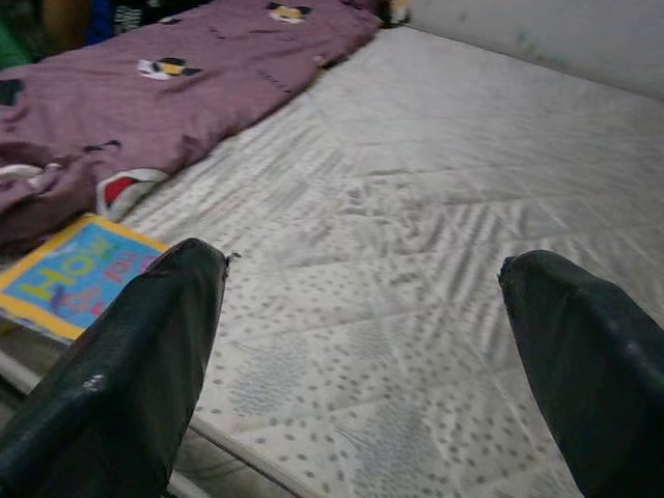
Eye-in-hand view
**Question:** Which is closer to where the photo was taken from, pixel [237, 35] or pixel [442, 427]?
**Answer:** pixel [442, 427]

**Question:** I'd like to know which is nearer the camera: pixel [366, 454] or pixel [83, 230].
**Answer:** pixel [366, 454]

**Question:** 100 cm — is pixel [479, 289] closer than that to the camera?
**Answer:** yes

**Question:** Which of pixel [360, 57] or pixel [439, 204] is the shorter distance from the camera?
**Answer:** pixel [439, 204]

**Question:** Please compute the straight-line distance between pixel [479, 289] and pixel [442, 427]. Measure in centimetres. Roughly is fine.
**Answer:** 21 cm

